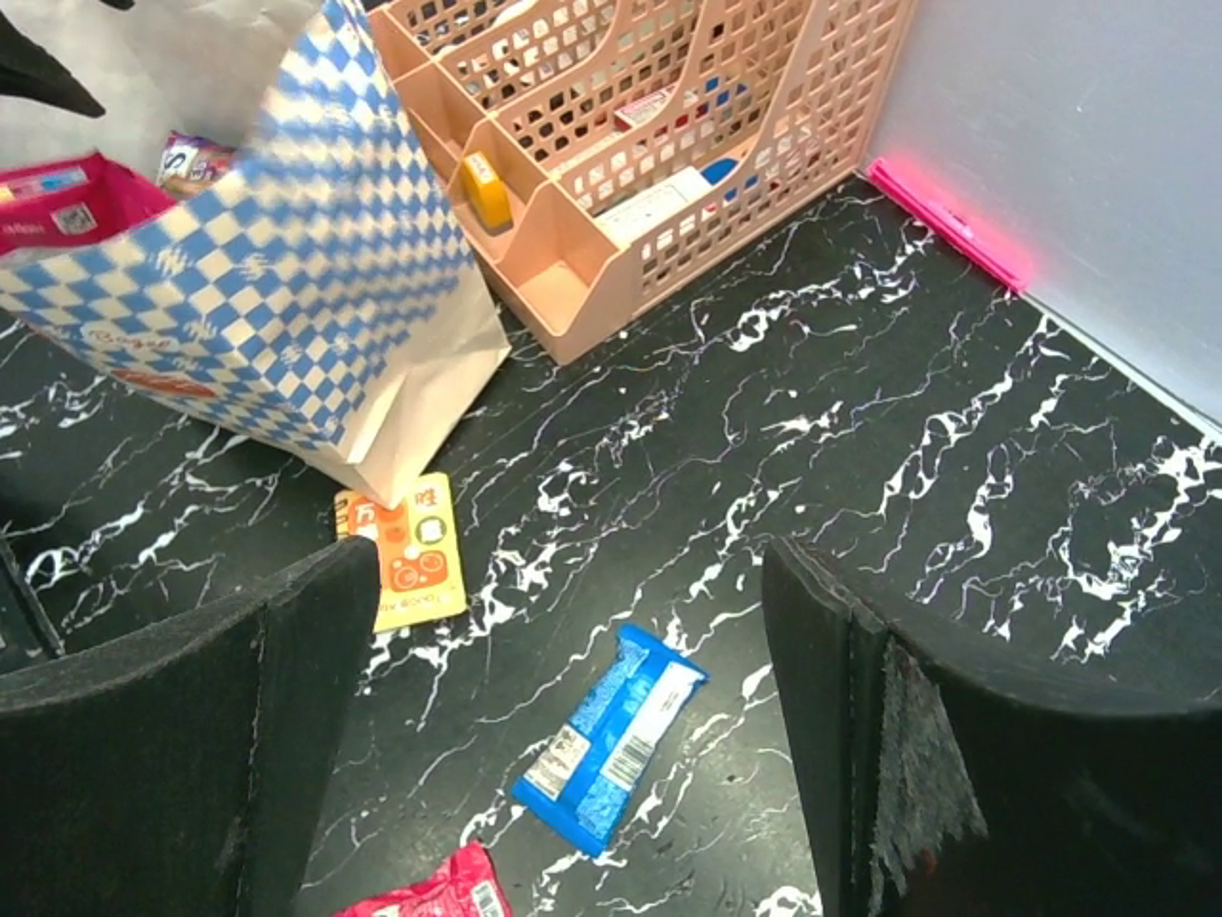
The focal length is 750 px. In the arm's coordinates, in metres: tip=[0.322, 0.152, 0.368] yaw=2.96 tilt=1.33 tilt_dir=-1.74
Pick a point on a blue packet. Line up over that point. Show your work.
Blue packet: at (579, 784)
Spot straight below the gripper: (618, 734)
Error right in the picture ≈ -0.024 m
Error up in the picture ≈ -0.027 m
Picture right, in the arm's axes = (cos(yaw), sin(yaw)) = (cos(2.96), sin(2.96)) = (-0.984, 0.181)
Picture up, in the arm's axes = (-sin(yaw), cos(yaw)) = (-0.181, -0.984)
Move = error right × picture right + error up × picture up = -0.024 × (-0.984, 0.181) + (-0.027) × (-0.181, -0.984) = (0.029, 0.022) m
New position = tip + move = (0.322, 0.152) + (0.029, 0.022) = (0.351, 0.174) m
Distance to move = √(0.029² + 0.022²) = 0.036 m
Lined up already (within 0.02 m)? 0.036 ≥ 0.02, so no
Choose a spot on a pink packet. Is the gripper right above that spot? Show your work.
Pink packet: at (464, 889)
Spot straight below the gripper: (618, 734)
Error right in the picture ≈ -0.091 m
Error up in the picture ≈ -0.082 m
Picture right, in the arm's axes = (cos(yaw), sin(yaw)) = (cos(2.96), sin(2.96)) = (-0.984, 0.181)
Picture up, in the arm's axes = (-sin(yaw), cos(yaw)) = (-0.181, -0.984)
Move = error right × picture right + error up × picture up = -0.091 × (-0.984, 0.181) + (-0.082) × (-0.181, -0.984) = (0.104, 0.064) m
New position = tip + move = (0.322, 0.152) + (0.104, 0.064) = (0.426, 0.216) m
Distance to move = √(0.104² + 0.064²) = 0.122 m
Lined up (within 0.02 m)? 0.122 ≥ 0.02, so no
